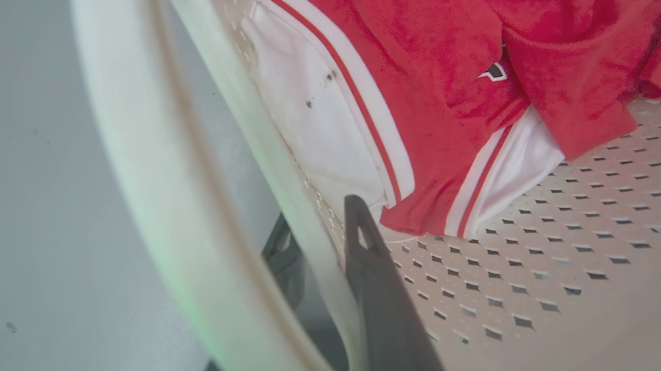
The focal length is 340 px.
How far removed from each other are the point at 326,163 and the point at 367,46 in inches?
2.88

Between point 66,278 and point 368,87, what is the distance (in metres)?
0.231

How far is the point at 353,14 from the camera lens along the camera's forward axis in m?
0.193

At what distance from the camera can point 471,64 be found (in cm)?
18.9

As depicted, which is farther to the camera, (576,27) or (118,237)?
(118,237)

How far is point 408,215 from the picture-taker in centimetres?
22.9

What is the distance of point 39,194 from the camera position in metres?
0.212

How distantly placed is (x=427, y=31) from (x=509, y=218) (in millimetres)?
121

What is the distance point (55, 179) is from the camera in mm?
213

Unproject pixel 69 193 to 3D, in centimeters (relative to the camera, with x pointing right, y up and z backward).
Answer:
(-16.9, -0.5, -21.5)

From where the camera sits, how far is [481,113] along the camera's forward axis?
21.4 centimetres

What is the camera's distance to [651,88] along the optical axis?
19.9 centimetres

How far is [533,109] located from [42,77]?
31.4 cm

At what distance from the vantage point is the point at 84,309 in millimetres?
221

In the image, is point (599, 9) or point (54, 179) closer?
point (599, 9)

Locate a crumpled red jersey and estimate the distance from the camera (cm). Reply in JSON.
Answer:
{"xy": [446, 51], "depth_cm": 18.5}

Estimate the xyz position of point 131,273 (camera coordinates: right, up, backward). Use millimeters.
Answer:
(-133, -59, -224)
